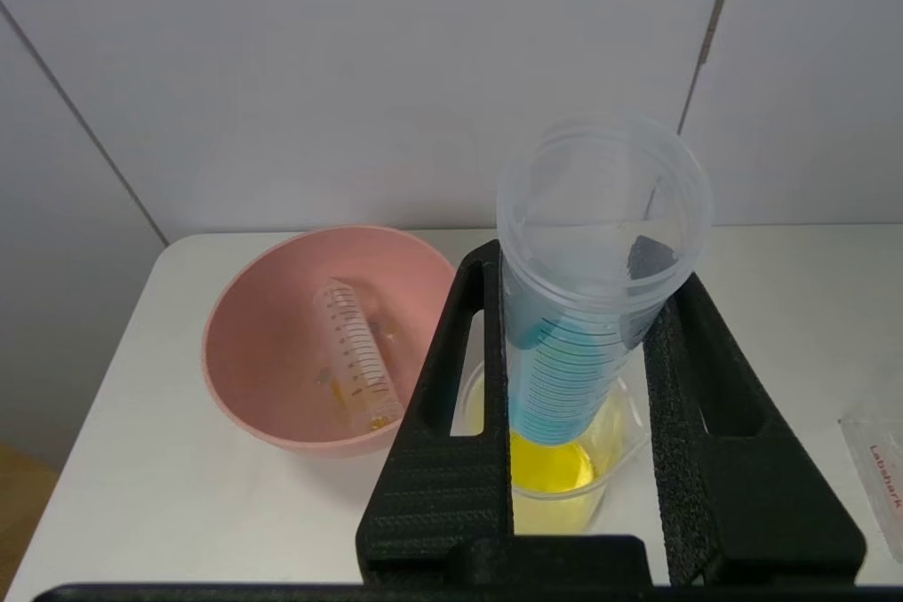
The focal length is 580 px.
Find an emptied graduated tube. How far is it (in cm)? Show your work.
Location: (362, 385)
Edge pixels: (331, 363), (376, 345)
Span in the image = √((376 - 331)² + (363 - 345)²) = 48 px
Real span ≈ 2.9 cm
Distance from the camera = focal length · real span / span in the image = 580 · 2.9 / 48 = 35.0 cm
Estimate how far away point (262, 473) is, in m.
0.356
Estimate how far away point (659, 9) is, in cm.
33.3
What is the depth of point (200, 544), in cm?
33.0
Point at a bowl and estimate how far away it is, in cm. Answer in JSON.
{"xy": [267, 360], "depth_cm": 36.2}
